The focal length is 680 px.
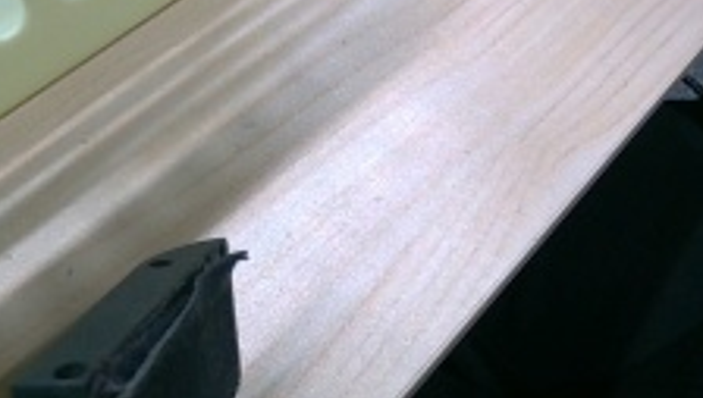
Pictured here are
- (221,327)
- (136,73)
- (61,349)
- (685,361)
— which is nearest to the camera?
(61,349)

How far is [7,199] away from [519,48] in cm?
10.8

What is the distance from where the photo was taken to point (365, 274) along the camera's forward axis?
0.410 ft

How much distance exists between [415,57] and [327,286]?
2.24 inches

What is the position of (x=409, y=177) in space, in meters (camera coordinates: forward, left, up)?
(0.136, -0.012, 0.004)

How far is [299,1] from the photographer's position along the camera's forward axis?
157 mm

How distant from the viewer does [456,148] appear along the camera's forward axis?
0.457 feet

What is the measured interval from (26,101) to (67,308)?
44 mm

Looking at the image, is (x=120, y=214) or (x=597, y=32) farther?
(x=597, y=32)

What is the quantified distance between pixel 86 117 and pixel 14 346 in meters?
0.045

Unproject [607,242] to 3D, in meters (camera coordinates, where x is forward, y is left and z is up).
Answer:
(0.258, -0.101, -0.017)

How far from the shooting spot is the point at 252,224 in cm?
12.9

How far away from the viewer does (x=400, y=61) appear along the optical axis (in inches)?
5.90

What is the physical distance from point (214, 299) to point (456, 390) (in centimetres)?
17.8

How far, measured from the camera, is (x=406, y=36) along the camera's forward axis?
15.3 centimetres

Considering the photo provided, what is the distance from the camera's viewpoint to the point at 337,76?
0.482 feet

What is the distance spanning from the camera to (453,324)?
0.121 meters

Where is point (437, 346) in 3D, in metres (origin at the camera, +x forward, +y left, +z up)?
(0.119, -0.015, -0.026)

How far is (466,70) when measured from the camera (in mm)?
150

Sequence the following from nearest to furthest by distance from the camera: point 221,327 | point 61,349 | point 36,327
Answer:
1. point 61,349
2. point 221,327
3. point 36,327

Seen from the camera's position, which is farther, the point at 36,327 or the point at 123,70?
the point at 123,70

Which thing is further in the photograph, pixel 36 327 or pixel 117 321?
pixel 36 327
